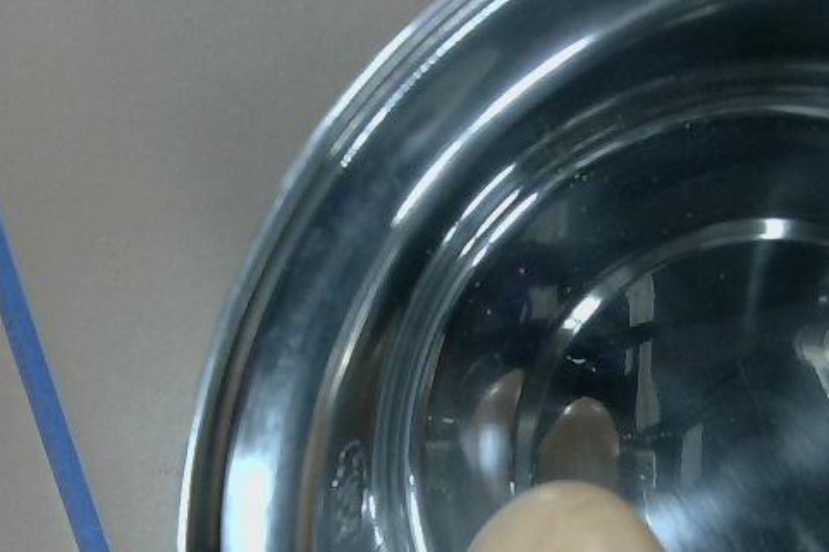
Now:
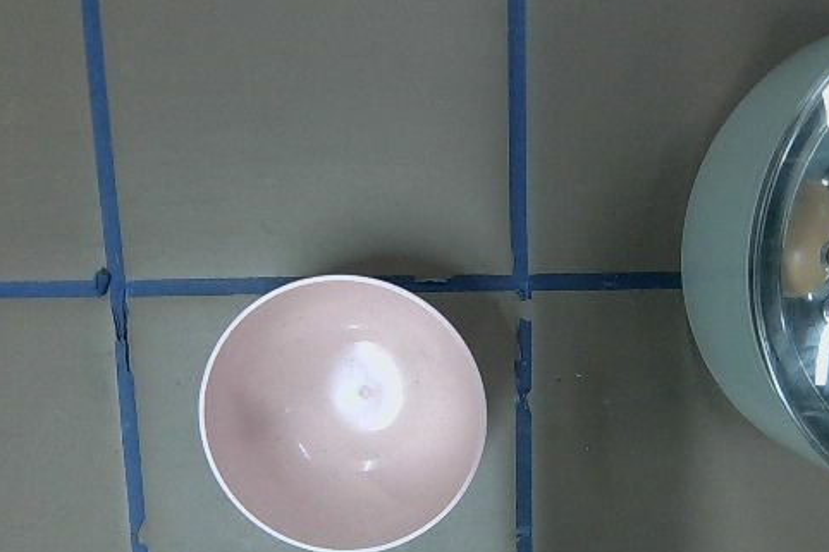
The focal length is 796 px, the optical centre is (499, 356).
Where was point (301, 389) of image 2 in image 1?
out of view
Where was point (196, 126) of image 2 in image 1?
out of view
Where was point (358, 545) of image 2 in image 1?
out of view
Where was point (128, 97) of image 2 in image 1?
out of view
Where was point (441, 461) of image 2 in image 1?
out of view
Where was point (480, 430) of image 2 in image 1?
out of view
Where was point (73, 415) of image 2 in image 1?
out of view
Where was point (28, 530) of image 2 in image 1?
out of view
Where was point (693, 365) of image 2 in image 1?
out of view
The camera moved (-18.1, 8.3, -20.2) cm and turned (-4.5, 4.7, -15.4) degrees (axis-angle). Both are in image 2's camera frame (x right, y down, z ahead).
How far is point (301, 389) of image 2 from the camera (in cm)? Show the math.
In image 1: out of view, so can't triangulate
Estimated depth ~ 46.5 cm
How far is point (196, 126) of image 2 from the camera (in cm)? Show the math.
In image 1: out of view, so can't triangulate
Estimated depth ~ 45.2 cm
